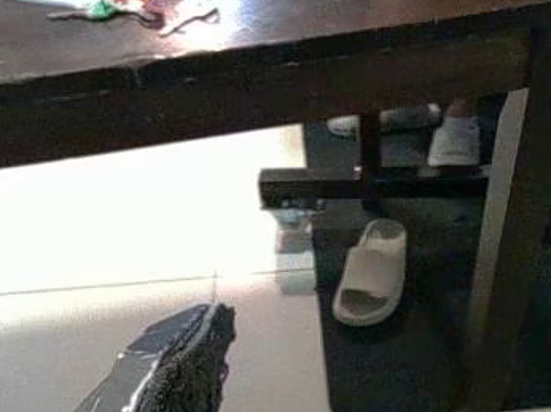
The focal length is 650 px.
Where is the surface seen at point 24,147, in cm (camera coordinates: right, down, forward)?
(-16.3, -3.8, 43.0)

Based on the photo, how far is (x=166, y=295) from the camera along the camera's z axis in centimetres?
113.9

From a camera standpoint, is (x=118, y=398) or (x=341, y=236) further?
(x=341, y=236)

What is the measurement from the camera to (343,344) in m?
1.033

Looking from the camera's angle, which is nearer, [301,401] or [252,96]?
[252,96]

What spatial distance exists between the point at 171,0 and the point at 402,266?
741 mm

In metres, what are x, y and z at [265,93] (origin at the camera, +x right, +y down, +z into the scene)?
(-0.006, -0.073, 0.422)

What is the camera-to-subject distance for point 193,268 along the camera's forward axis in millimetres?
1185

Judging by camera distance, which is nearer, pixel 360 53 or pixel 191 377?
pixel 191 377

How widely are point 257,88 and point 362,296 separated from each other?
2.283 feet

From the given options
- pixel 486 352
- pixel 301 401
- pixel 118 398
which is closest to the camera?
pixel 118 398

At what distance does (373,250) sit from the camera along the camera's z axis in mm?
1085

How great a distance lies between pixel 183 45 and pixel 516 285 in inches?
14.78

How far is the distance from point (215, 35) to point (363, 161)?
0.837 meters

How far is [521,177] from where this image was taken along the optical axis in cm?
50.4

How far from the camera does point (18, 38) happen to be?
41.9cm

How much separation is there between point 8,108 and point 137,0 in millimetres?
117

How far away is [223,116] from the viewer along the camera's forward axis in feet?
1.425

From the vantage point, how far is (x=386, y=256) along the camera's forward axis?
1074 millimetres

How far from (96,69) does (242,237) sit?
86.1 centimetres

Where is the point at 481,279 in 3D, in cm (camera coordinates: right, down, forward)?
(19.6, 6.9, 60.2)

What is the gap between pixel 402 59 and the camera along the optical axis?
413 mm

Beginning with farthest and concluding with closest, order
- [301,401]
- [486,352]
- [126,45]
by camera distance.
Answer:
[301,401]
[486,352]
[126,45]
